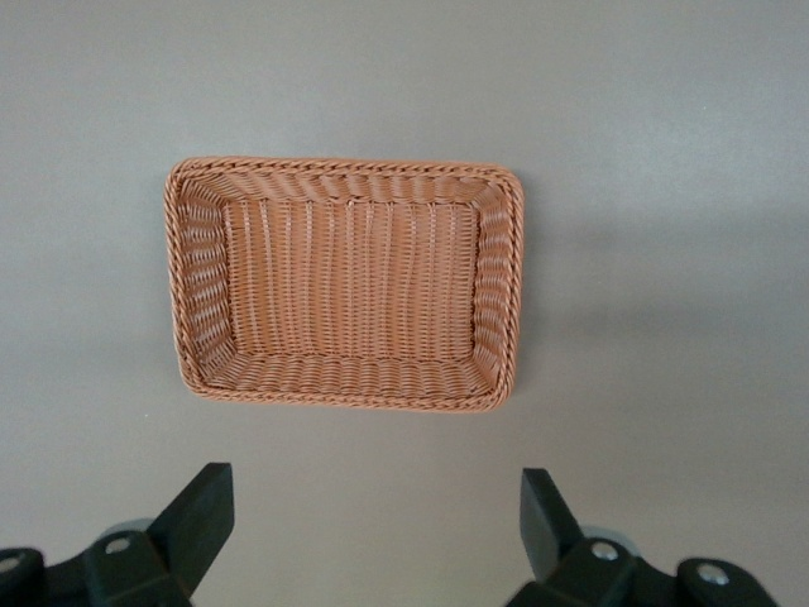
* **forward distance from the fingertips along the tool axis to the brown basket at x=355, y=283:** 15.0 in
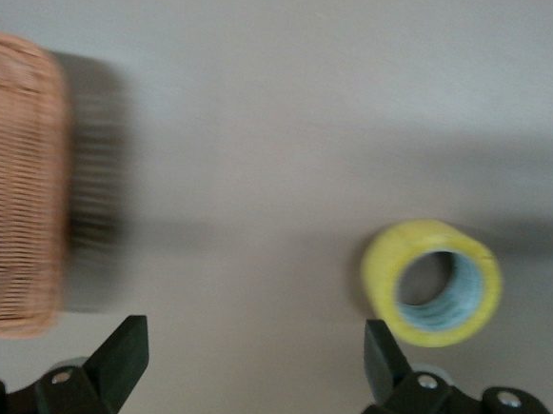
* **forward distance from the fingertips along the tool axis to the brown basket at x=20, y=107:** 7.0 in
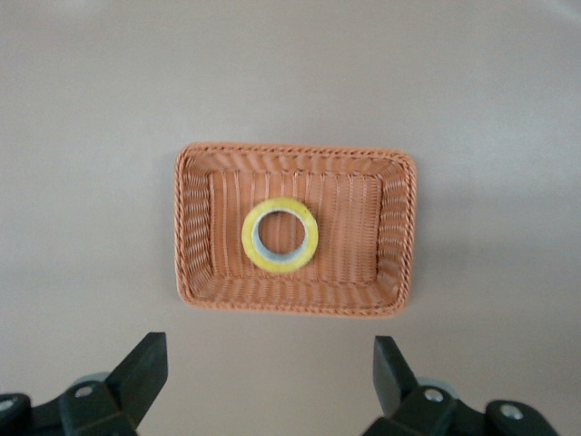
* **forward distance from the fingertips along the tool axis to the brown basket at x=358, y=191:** 15.7 in
